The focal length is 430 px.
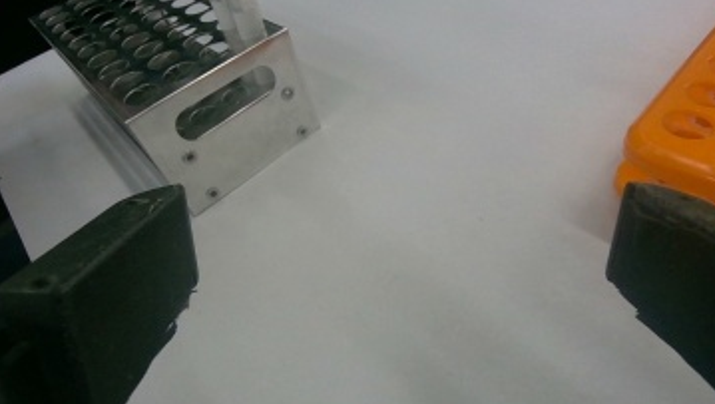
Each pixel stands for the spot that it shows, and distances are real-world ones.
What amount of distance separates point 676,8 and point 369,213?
0.891 feet

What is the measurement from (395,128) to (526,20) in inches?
5.94

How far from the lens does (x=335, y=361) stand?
0.616 feet

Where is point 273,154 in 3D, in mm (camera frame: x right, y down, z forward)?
(-54, -31, 284)

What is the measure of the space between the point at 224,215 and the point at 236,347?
88 mm

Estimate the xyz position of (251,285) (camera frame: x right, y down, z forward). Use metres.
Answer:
(-0.054, 0.043, 0.225)

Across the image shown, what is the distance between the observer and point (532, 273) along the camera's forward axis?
0.636 ft

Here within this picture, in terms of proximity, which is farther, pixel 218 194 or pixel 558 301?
pixel 218 194

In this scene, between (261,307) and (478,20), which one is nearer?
(261,307)

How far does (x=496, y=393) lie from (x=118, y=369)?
5.55 inches

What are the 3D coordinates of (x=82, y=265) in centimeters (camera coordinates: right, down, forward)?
(-3.9, 0.9, 6.2)

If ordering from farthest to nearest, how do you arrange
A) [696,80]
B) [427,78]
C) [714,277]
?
[427,78]
[696,80]
[714,277]

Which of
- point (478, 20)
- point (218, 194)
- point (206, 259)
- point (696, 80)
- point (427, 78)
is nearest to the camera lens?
point (696, 80)

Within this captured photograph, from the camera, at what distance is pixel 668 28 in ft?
0.943

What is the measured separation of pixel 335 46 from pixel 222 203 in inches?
7.06

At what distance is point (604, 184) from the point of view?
0.711 ft

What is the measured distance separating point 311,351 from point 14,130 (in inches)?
14.80

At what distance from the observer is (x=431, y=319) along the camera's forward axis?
19.0cm

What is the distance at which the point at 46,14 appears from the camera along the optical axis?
0.352 meters

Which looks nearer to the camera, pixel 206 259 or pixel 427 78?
pixel 206 259

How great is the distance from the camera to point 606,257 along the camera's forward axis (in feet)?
0.624

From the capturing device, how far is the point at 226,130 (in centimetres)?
25.4

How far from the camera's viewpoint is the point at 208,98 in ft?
0.815
